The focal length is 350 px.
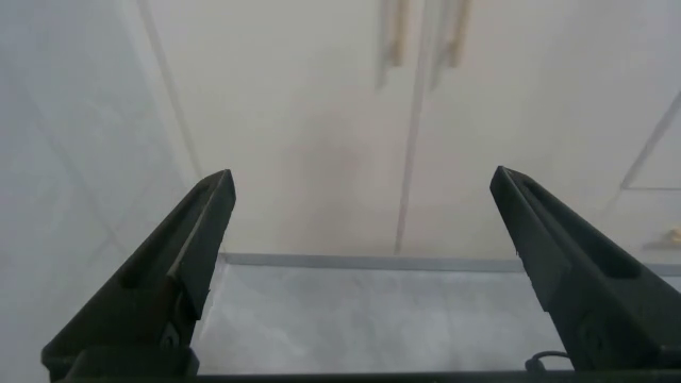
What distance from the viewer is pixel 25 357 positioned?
1.306 ft

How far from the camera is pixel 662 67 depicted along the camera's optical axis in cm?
50.7

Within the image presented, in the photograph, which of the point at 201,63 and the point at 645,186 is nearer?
the point at 201,63

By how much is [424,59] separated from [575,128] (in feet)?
0.963

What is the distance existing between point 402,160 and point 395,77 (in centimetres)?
15.6

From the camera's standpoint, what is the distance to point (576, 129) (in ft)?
1.886

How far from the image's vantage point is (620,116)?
0.558m

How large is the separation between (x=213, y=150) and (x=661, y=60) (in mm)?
727

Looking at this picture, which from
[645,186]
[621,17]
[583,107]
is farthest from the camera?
[645,186]

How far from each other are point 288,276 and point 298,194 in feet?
0.981

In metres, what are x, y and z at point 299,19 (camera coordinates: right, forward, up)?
(-0.050, 0.488, 0.250)

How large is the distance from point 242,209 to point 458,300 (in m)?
0.554

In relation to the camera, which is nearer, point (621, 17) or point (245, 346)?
point (621, 17)

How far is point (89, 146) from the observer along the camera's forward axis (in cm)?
47.4

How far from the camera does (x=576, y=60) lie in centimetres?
50.5

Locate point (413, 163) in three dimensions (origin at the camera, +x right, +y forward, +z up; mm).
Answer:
(143, 634, 61)

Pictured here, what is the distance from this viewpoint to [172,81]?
1.823ft

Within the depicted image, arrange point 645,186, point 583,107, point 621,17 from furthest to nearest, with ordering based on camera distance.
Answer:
point 645,186 > point 583,107 > point 621,17

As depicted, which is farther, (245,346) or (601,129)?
(245,346)

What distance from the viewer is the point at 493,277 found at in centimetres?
88.7

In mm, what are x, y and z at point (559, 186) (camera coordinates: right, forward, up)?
(429, 653, 19)

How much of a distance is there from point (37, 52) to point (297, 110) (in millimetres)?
333

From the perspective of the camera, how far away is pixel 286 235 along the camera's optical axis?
0.772 m
